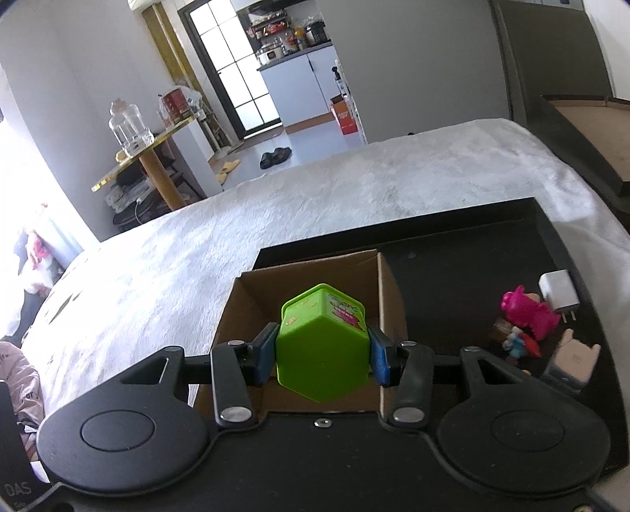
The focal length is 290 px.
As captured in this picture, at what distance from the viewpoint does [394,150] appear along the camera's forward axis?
62.1cm

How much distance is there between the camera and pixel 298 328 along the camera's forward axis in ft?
0.368

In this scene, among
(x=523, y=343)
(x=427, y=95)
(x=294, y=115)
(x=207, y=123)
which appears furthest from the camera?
(x=207, y=123)

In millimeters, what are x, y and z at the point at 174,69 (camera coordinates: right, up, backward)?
(-1618, 2068, -2420)

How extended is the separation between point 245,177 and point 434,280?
2071mm

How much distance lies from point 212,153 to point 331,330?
325.9 cm

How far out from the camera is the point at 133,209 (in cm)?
138.0

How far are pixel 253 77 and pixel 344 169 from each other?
9.158 ft

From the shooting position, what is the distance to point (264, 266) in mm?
425

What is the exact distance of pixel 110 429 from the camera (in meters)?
0.042

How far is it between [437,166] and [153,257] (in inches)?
27.81

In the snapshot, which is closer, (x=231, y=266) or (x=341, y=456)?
(x=341, y=456)

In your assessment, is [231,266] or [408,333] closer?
[408,333]

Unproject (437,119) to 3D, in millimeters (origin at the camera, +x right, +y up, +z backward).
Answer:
(629, 763, -1395)

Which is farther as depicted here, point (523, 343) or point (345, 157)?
point (345, 157)

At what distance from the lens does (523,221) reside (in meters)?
0.323

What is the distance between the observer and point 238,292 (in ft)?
0.939

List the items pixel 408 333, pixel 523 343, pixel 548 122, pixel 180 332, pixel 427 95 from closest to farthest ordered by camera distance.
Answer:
1. pixel 523 343
2. pixel 408 333
3. pixel 180 332
4. pixel 548 122
5. pixel 427 95

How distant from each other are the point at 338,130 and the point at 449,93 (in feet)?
3.686

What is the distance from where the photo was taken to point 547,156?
400 mm

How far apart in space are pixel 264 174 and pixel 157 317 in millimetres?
1720

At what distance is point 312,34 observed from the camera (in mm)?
2154

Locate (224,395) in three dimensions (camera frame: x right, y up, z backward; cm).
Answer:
(-2.4, -3.3, -6.3)
